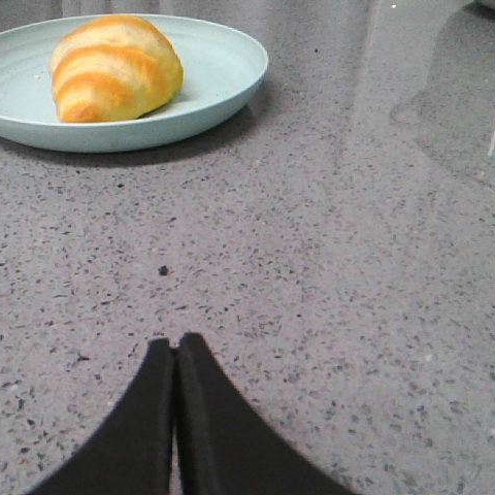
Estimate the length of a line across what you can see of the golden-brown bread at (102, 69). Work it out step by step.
Actual size: about 7.9 cm
Edges: (51, 76), (180, 60)
Size in the image = sqrt((180 - 51)^2 + (76 - 60)^2) = 130 px
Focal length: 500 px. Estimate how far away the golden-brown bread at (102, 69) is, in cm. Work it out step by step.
Distance = focal length * actual size / size in the image = 500 * 7.9 / 130 = 30.4 cm
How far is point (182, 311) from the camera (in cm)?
18.4
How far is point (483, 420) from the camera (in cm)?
14.7
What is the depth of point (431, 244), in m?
0.212
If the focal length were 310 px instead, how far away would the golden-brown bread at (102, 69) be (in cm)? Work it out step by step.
Distance = focal length * actual size / size in the image = 310 * 7.9 / 130 = 18.8 cm
